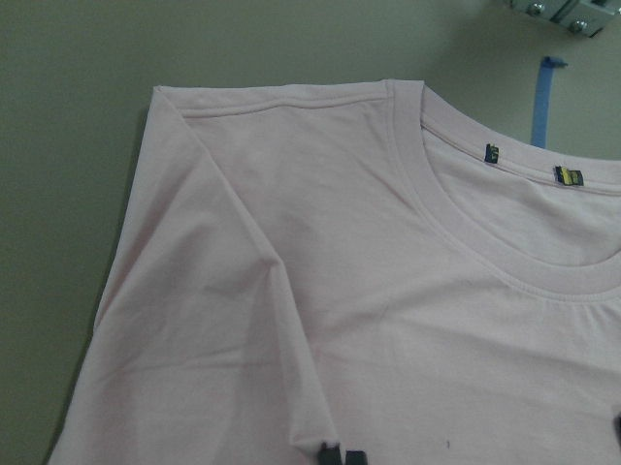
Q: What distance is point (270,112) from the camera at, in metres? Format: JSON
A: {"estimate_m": 0.249}
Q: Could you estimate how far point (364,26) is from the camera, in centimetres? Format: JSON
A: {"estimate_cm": 28.0}
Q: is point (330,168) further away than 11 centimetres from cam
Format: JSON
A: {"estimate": true}
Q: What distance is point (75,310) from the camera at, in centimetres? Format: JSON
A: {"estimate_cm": 20.1}
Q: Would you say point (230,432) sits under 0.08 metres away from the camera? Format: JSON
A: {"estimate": false}
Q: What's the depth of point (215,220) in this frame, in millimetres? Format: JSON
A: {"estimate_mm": 225}
